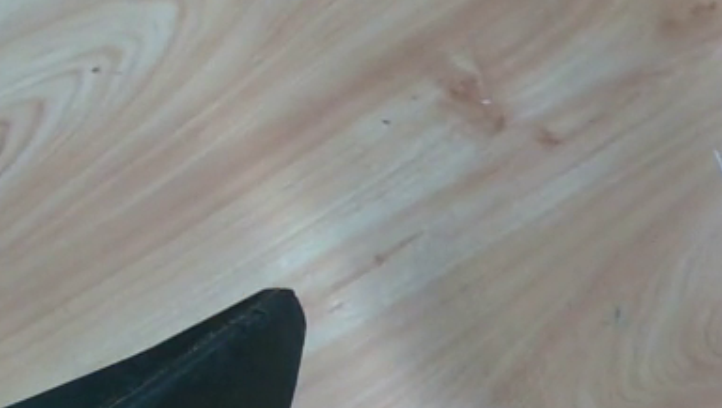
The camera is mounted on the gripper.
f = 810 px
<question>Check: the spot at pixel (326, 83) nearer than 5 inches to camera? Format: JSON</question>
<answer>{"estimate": false}</answer>
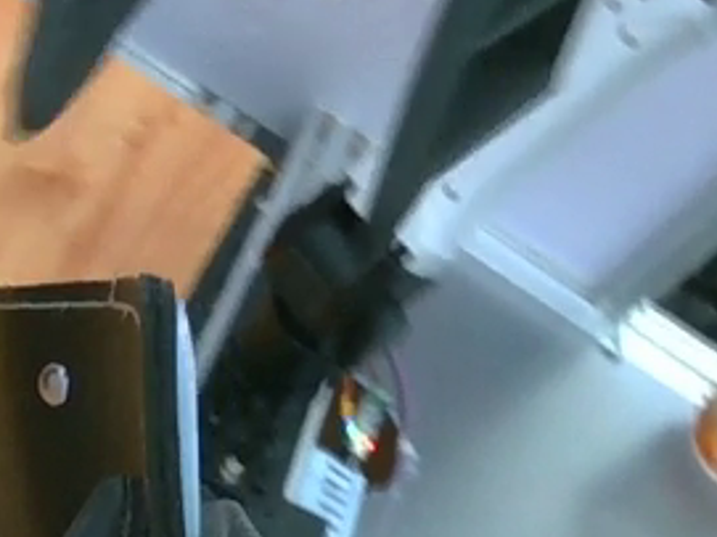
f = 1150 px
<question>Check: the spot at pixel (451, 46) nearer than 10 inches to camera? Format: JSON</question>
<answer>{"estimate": true}</answer>
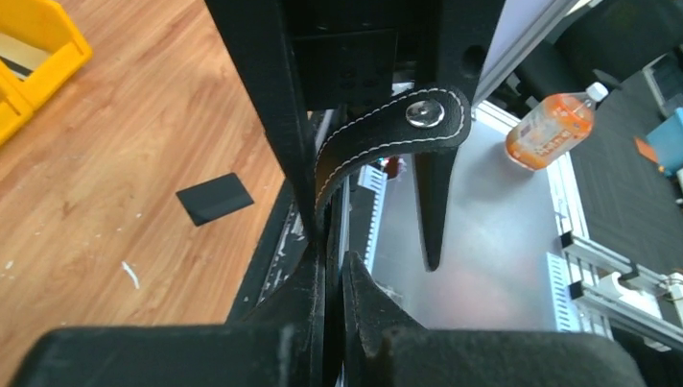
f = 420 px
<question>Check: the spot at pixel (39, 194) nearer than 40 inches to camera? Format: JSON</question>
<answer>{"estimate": true}</answer>
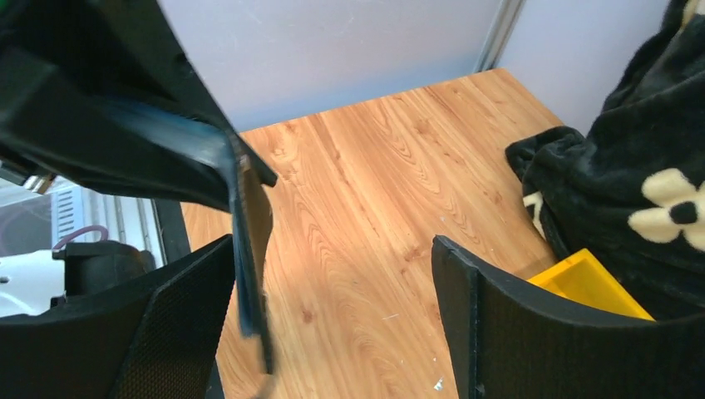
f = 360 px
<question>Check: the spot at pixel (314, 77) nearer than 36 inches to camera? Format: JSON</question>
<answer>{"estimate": true}</answer>
